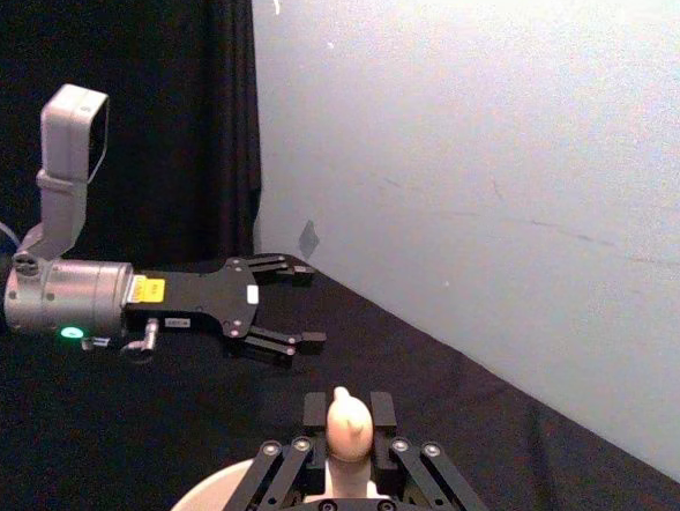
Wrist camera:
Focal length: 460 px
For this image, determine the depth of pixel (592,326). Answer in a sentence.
It's roughly 43.1 centimeters from the lens.
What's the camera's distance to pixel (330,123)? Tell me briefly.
Around 73.5 centimeters.
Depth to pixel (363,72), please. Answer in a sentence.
I'd say 65.4 centimeters.
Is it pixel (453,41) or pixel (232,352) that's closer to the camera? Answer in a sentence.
The nearer one is pixel (232,352).
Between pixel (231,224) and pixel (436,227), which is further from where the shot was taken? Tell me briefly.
Probably pixel (231,224).
